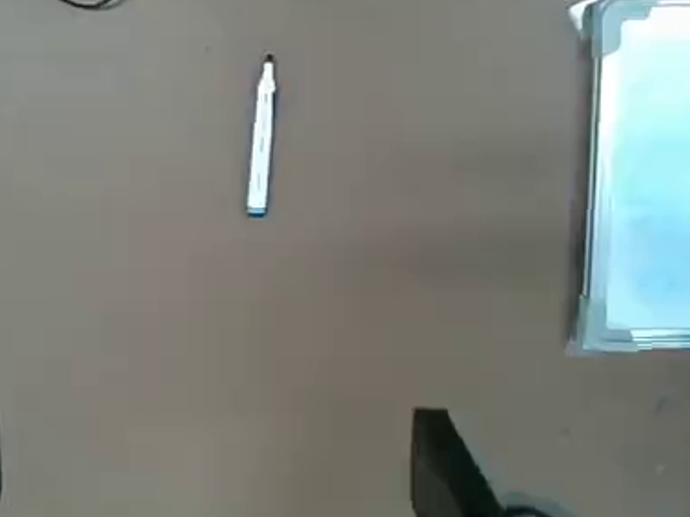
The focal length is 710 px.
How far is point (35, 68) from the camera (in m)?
0.60
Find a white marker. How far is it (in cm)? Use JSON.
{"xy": [266, 90], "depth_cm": 59.4}
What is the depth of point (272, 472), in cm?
64.5
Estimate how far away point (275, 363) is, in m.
0.63
